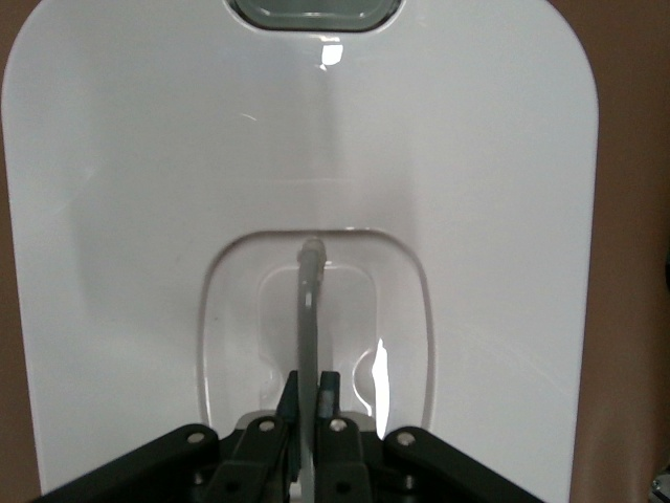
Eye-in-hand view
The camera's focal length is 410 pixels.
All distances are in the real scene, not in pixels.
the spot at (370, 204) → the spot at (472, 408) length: 95 mm
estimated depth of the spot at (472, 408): 169 mm
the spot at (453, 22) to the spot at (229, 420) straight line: 180 mm
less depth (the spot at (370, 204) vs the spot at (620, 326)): the spot at (370, 204)
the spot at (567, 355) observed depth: 169 mm
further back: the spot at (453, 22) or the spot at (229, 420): the spot at (229, 420)
